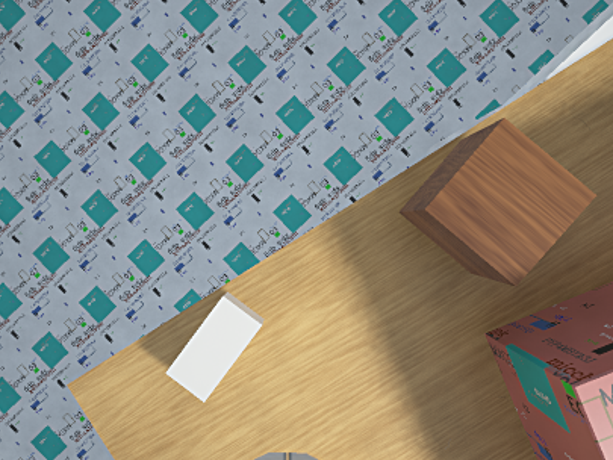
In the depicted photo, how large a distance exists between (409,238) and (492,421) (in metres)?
0.111

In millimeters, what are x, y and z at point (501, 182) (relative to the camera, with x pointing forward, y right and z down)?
(199, 83, -20)

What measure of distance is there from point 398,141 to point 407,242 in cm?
84.8

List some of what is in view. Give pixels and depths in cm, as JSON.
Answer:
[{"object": "block", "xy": [215, 347], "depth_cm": 23.5}, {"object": "cube", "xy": [497, 203], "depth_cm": 19.9}]

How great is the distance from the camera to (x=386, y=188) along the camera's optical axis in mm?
250

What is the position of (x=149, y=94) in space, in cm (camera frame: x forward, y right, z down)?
(104.5, -36.9, -31.7)

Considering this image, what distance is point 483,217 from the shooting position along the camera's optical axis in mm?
199

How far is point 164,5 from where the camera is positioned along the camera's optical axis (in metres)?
1.043

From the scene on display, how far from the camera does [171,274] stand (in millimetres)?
1052

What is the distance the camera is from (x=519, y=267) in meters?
0.200

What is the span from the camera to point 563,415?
0.191 metres

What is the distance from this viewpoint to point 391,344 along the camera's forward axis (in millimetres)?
251

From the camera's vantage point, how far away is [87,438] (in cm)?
105.4
